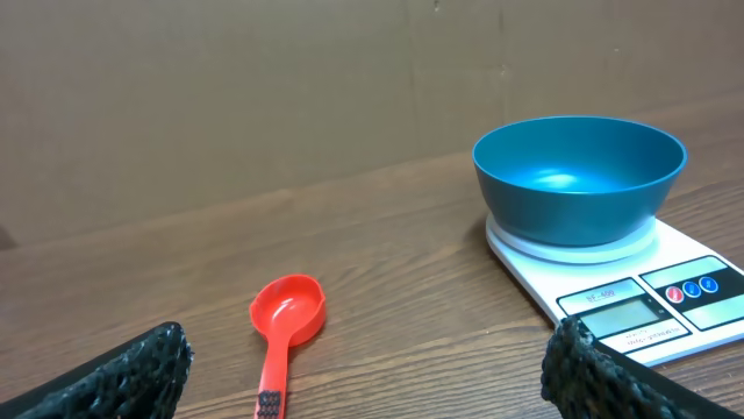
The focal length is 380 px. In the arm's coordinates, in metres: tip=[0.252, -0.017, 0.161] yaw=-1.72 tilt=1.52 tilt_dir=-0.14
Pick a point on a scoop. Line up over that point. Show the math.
Scoop: at (287, 306)
Spot straight below the gripper: below the picture
Error right in the picture ≈ -0.100 m
Error up in the picture ≈ 0.190 m
Picture right, in the arm's axes = (cos(yaw), sin(yaw)) = (cos(-1.72), sin(-1.72)) = (-0.149, -0.989)
Picture up, in the arm's axes = (-sin(yaw), cos(yaw)) = (0.989, -0.149)
Move = error right × picture right + error up × picture up = -0.100 × (-0.149, -0.989) + 0.190 × (0.989, -0.149) = (0.203, 0.071) m
New position = tip + move = (0.252, -0.017) + (0.203, 0.071) = (0.455, 0.054) m
Distance to move = √(0.203² + 0.071²) = 0.215 m
Lined up already (within 0.02 m)? 0.215 ≥ 0.02, so no
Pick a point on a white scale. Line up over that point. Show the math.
White scale: at (652, 290)
Spot straight below the gripper: below the picture
Error right in the picture ≈ 0.194 m
Error up in the picture ≈ 0.154 m
Picture right, in the arm's axes = (cos(yaw), sin(yaw)) = (cos(-1.72), sin(-1.72)) = (-0.149, -0.989)
Picture up, in the arm's axes = (-sin(yaw), cos(yaw)) = (0.989, -0.149)
Move = error right × picture right + error up × picture up = 0.194 × (-0.149, -0.989) + 0.154 × (0.989, -0.149) = (0.123, -0.215) m
New position = tip + move = (0.252, -0.017) + (0.123, -0.215) = (0.375, -0.232) m
Distance to move = √(0.123² + (-0.215)²) = 0.248 m
Lined up already (within 0.02 m)? 0.248 ≥ 0.02, so no
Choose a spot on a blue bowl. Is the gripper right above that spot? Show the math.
Blue bowl: at (577, 172)
Spot straight below the gripper: below the picture
Error right in the picture ≈ 0.202 m
Error up in the picture ≈ 0.303 m
Picture right, in the arm's axes = (cos(yaw), sin(yaw)) = (cos(-1.72), sin(-1.72)) = (-0.149, -0.989)
Picture up, in the arm's axes = (-sin(yaw), cos(yaw)) = (0.989, -0.149)
Move = error right × picture right + error up × picture up = 0.202 × (-0.149, -0.989) + 0.303 × (0.989, -0.149) = (0.270, -0.245) m
New position = tip + move = (0.252, -0.017) + (0.270, -0.245) = (0.522, -0.262) m
Distance to move = √(0.270² + (-0.245)²) = 0.365 m
Lined up (within 0.02 m)? 0.365 ≥ 0.02, so no
